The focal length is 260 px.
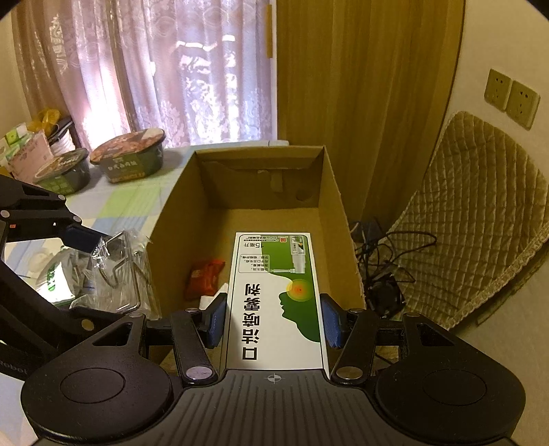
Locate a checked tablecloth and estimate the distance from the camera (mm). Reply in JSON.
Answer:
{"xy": [120, 202], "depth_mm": 504}

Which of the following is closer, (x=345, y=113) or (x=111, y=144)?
(x=111, y=144)

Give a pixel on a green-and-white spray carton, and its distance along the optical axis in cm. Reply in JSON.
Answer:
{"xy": [275, 298], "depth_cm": 13.5}

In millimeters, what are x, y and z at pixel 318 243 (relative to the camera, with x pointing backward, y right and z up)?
(-413, 70, -9)

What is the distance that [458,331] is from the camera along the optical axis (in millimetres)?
560

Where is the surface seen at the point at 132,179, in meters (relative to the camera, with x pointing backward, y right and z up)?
(-0.556, -0.353, 0.143)

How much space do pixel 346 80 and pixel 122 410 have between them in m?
0.687

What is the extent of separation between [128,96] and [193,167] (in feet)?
4.322

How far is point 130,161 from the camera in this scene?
0.511 m

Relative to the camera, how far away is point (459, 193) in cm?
50.0

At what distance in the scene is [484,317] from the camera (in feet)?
1.488

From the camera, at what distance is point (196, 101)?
1.330 meters

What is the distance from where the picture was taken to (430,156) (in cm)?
69.4

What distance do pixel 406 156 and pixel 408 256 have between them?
312 mm

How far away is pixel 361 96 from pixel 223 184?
43.7 cm

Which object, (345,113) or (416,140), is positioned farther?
(416,140)

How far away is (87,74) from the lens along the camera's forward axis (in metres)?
1.007

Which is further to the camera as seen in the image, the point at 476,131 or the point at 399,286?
the point at 399,286

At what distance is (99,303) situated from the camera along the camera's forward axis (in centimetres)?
14.0
